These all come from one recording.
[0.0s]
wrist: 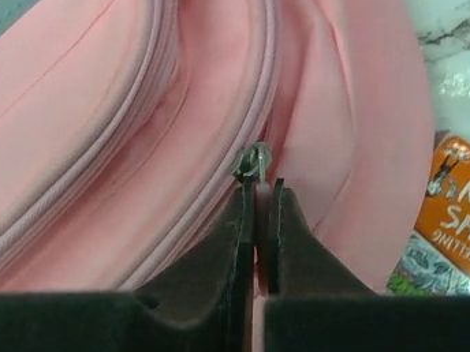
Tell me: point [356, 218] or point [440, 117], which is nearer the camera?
Point [356, 218] is nearer the lens.
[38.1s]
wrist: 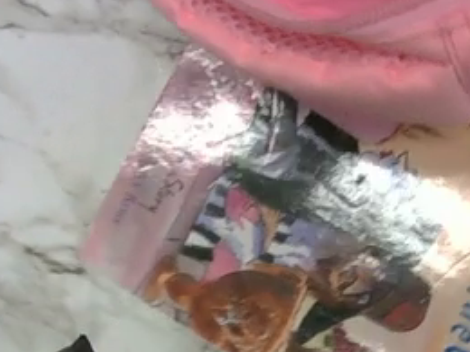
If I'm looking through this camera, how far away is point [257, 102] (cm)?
I'd estimate 26.0 cm.
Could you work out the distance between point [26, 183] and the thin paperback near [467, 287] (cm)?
Close to 18.5 cm.
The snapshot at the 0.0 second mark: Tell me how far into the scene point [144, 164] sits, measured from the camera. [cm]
I'd say 17.7 cm.
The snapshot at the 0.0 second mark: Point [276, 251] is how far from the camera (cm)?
The depth is 10.0 cm.
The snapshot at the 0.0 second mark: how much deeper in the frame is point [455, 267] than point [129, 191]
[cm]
My estimate is 3.7 cm.
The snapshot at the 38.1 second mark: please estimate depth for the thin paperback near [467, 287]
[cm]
Maybe 22.0 cm.
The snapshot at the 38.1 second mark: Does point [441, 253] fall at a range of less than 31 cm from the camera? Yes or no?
yes
